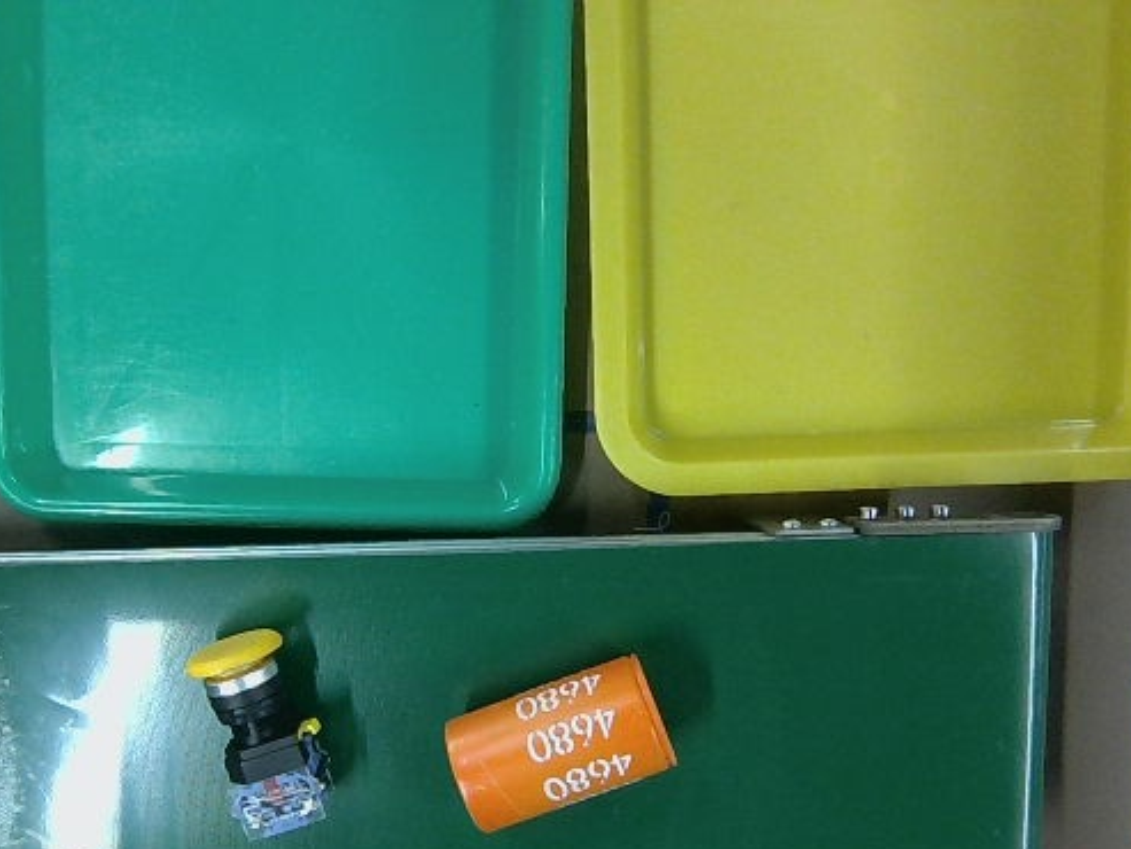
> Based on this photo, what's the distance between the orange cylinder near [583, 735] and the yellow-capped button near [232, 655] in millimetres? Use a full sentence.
Going straight from the orange cylinder near [583, 735] to the yellow-capped button near [232, 655] covers 140 mm.
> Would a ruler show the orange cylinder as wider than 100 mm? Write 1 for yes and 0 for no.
0
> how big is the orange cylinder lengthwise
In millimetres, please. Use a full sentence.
Taking its longest dimension, the orange cylinder measures about 81 mm.
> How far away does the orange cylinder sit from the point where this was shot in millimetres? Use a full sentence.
Measured from the camera, the orange cylinder is 407 mm away.
